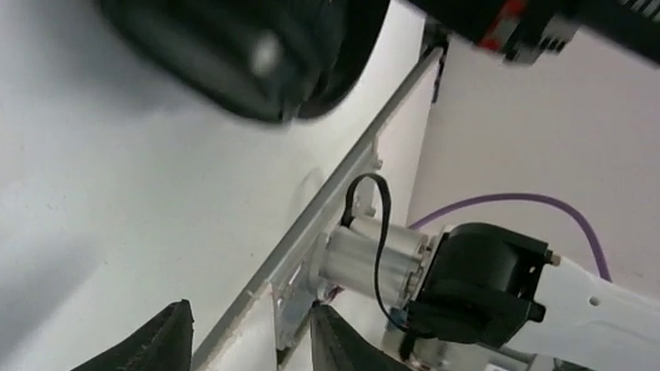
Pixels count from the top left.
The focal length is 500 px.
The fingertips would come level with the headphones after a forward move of 1.8 inches.
